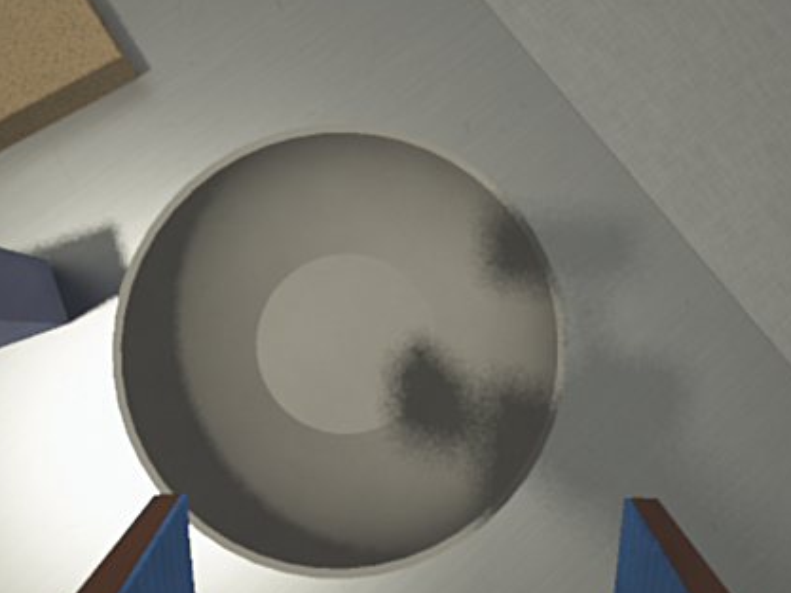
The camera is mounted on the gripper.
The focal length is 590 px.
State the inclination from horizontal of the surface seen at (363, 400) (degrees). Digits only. 0
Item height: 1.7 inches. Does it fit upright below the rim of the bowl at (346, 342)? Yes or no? yes
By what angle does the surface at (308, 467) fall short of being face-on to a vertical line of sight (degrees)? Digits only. 42
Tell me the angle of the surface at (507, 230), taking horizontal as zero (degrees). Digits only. 81
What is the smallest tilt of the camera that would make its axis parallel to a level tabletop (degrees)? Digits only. 84
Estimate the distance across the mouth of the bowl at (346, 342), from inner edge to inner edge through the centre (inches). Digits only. 7.1
